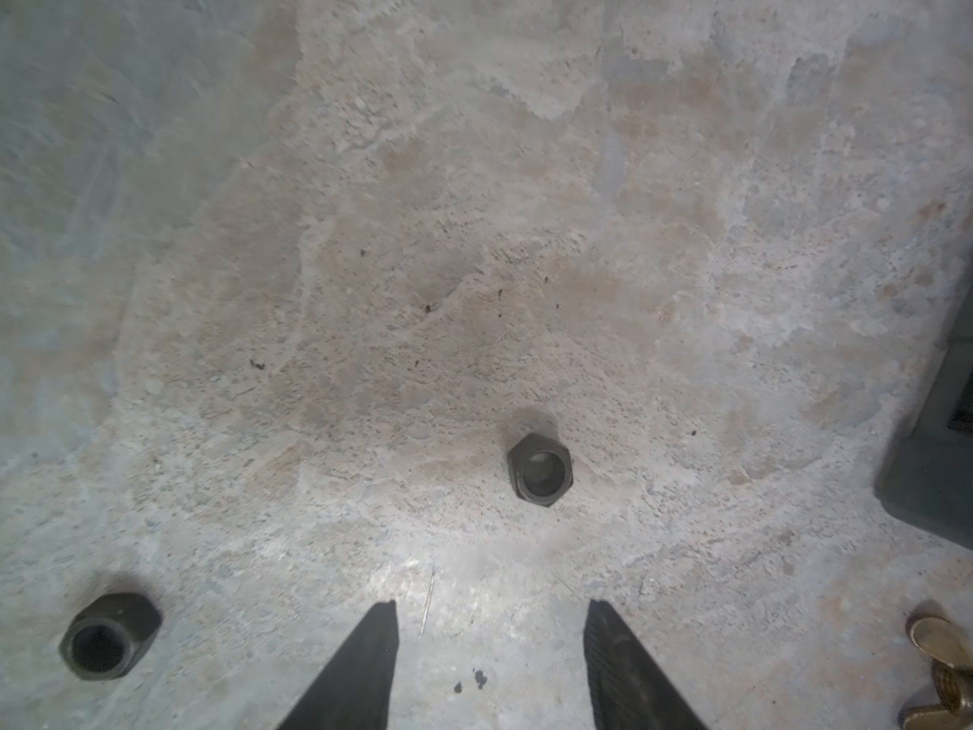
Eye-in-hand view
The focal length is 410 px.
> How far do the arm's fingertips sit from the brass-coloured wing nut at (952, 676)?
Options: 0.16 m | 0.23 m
0.23 m
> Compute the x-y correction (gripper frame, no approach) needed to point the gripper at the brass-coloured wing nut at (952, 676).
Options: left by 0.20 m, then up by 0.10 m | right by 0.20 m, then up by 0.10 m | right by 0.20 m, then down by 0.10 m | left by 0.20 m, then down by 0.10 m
right by 0.20 m, then down by 0.10 m
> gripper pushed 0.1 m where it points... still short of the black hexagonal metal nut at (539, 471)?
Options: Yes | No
No
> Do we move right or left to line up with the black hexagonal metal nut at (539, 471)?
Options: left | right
right
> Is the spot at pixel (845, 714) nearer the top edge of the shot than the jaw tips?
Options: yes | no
no
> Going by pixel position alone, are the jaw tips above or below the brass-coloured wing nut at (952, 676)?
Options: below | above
above
